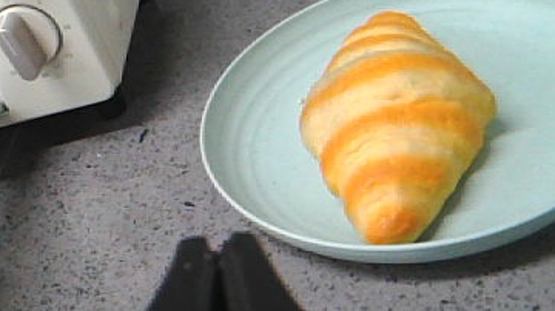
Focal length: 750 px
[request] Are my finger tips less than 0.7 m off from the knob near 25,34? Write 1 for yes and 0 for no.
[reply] 1
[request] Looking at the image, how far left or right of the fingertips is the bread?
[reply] right by 0.071 m
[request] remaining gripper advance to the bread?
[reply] 0.184 m
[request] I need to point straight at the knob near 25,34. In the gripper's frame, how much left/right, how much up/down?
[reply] left by 0.101 m, down by 0.042 m
